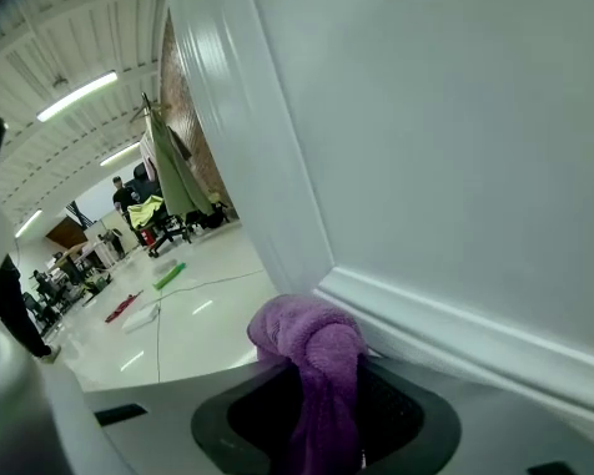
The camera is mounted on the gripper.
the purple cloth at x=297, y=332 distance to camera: 9.3 centimetres
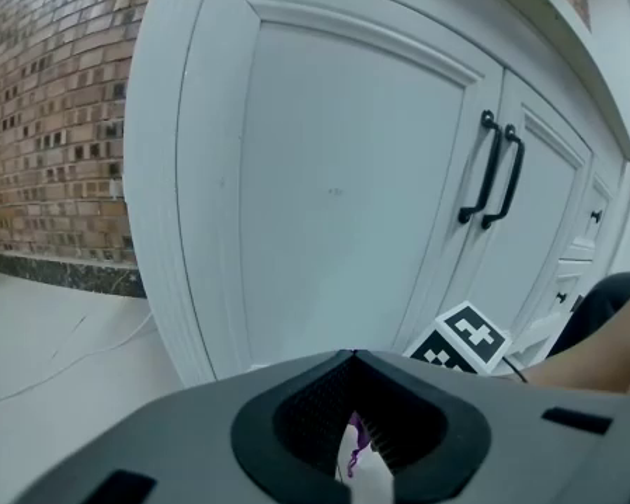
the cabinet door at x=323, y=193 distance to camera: 17.3 centimetres
